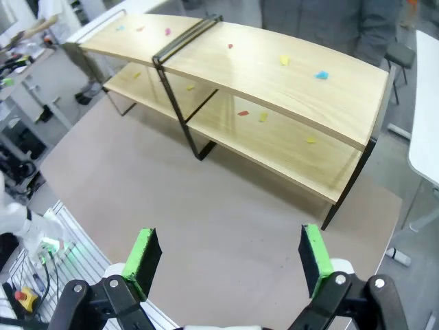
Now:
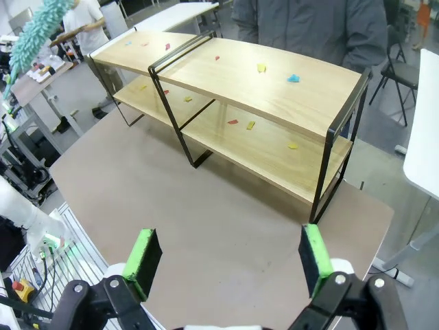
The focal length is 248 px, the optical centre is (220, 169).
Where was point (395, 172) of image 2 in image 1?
[388, 151]
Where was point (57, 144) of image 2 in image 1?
[41, 135]
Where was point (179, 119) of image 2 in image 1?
[184, 111]
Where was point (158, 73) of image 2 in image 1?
[163, 64]
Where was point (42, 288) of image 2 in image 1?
[46, 294]
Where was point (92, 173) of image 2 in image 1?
[87, 170]
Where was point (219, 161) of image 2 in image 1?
[226, 152]
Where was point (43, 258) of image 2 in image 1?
[44, 264]
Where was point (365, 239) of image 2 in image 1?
[376, 230]
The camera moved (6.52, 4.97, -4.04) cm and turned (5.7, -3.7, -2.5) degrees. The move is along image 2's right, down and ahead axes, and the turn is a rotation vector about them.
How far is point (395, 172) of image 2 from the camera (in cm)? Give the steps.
In image 1: (388, 151)
Lens distortion: too large to triangulate
Depth by eye ≈ 143.7 cm
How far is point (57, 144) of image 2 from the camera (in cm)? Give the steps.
In image 1: (41, 135)
Lens distortion: too large to triangulate
Depth by eye ≈ 201.7 cm
